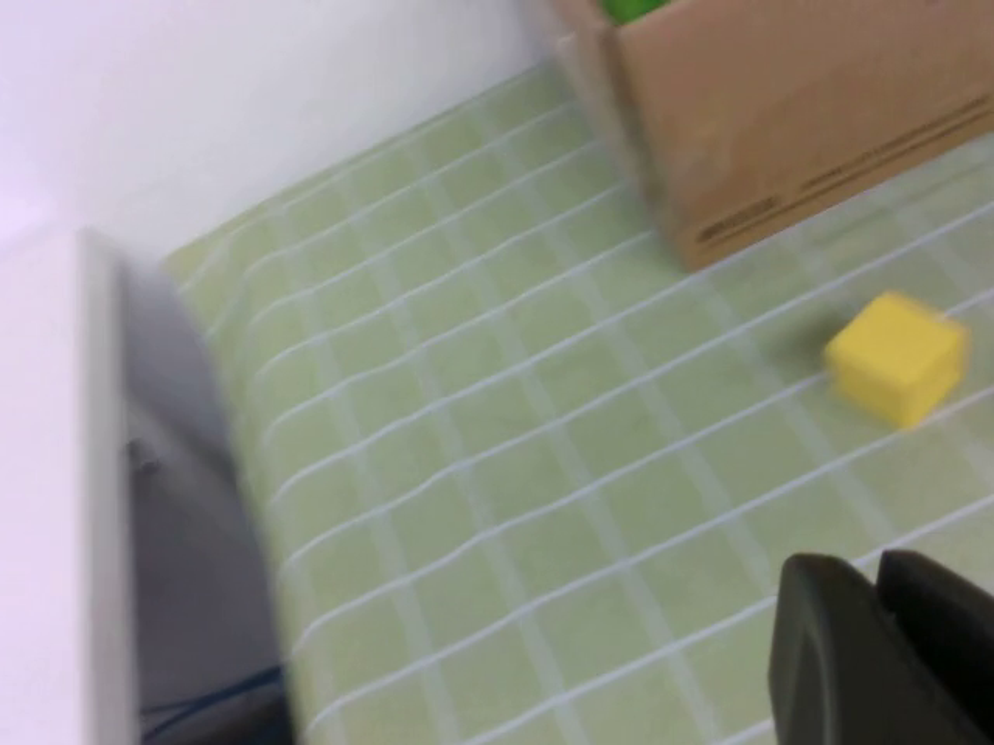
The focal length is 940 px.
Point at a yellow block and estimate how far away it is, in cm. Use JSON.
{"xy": [898, 359], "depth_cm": 37.2}
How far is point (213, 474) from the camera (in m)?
0.758
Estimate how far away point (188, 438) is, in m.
0.750
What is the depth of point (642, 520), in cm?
40.9
